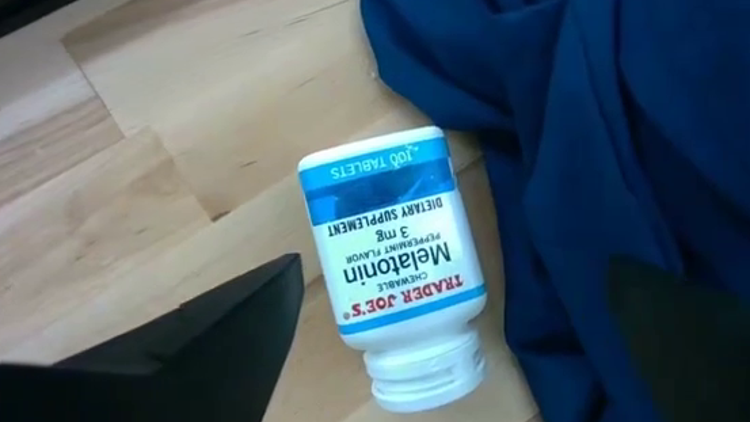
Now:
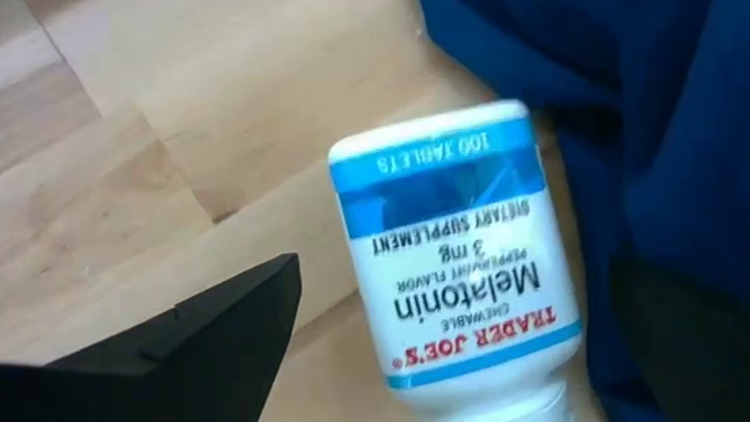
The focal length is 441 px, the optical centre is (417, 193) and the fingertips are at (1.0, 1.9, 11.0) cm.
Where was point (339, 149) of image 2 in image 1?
[305, 162]
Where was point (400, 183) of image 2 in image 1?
[348, 185]
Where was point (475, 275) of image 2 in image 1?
[402, 251]
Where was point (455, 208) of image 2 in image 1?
[387, 203]
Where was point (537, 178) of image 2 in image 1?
[449, 181]
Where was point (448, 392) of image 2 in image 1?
[383, 336]
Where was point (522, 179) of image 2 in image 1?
[437, 182]
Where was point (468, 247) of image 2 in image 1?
[396, 231]
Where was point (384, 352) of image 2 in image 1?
[337, 307]
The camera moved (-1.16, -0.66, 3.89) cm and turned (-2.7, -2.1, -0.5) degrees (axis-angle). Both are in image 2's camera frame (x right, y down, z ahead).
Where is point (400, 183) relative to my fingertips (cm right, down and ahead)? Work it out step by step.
Same point in image 1: (348, 185)
Lens distortion: small
Corrected for the turn = (348, 185) rotated by (2.7, 2.1, 0.5) degrees = (365, 164)
Parallax in x = 365 - 400 = -35 px
Pixels from centre = 365 - 417 = -52 px
Depth = (focal length * move right - pixels from centre * move ahead) / parallax = (441 * (-1.16) - (-52) * 3.89) / (-35) = (-511.56 - (-202.28)) / (-35) = -309.28 / (-35) = 8.8 cm
Right of the camera = (x - centre x) * depth / focal length = (400 - 417) * 8.8 / 441 = -0.3 cm
Down from the camera = (y - centre y) * depth / focal length = (183 - 193) * 8.8 / 441 = -0.2 cm
From the fingertips = (right, down, depth) - fingertips = (-0.3, -0.2, 8.8) - (1.0, 1.9, 11.0) = (-1.3, -2.1, -2.2) cm
Between the fingers? no
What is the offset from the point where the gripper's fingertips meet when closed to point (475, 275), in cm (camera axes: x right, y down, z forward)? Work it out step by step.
Same point in image 1: (402, 251)
Lens distortion: small
Corrected for the turn = (402, 251) rotated by (2.7, 2.1, 0.5) degrees = (418, 230)
Parallax in x = 418 - 475 = -57 px
Pixels from centre = 418 - 417 = 1 px
Depth = (focal length * move right - pixels from centre * move ahead) / parallax = (441 * (-1.16) - 1 * 3.89) / (-57) = (-511.56 - 3.89) / (-57) = -515.45 / (-57) = 9.0 cm
Right of the camera = (x - centre x) * depth / focal length = (475 - 417) * 9.0 / 441 = 1.2 cm
Down from the camera = (y - centre y) * depth / focal length = (275 - 193) * 9.0 / 441 = 1.7 cm
From the fingertips = (right, down, depth) - fingertips = (1.2, 1.7, 9.0) - (1.0, 1.9, 11.0) = (0.2, -0.2, -2.0) cm
Between the fingers? yes
